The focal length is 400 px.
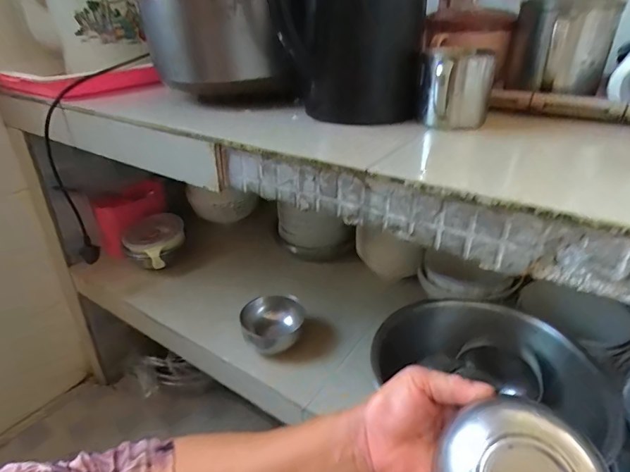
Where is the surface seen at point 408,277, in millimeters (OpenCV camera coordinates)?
(203, 91, 871)

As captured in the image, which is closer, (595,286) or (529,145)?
(595,286)

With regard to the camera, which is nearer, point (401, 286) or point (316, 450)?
point (316, 450)

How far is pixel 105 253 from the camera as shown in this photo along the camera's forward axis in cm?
91.0

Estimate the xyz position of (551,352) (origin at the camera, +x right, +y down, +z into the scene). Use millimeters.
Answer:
(311, 153, 527)

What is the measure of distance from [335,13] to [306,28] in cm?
3.9

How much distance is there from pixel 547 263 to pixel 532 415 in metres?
0.127

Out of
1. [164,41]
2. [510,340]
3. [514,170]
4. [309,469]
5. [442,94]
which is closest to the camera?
[309,469]

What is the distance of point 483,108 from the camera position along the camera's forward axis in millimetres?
497

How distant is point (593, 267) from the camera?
31.2cm

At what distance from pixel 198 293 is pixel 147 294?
0.108 m

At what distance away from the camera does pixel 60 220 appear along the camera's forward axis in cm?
88.6

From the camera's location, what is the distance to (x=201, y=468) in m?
0.312

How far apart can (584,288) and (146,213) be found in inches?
35.90

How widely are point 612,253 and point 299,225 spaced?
0.611 metres

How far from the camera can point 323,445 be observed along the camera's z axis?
0.314 meters

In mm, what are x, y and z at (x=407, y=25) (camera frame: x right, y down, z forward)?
(118, -269, 512)

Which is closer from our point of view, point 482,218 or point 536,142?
point 482,218

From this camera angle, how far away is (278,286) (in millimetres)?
932

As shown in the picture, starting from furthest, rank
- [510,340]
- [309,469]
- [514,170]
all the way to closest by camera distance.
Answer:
1. [514,170]
2. [510,340]
3. [309,469]

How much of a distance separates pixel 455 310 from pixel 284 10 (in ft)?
1.547

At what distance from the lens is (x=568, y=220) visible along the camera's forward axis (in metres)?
0.298

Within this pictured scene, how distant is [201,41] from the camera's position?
2.168 ft
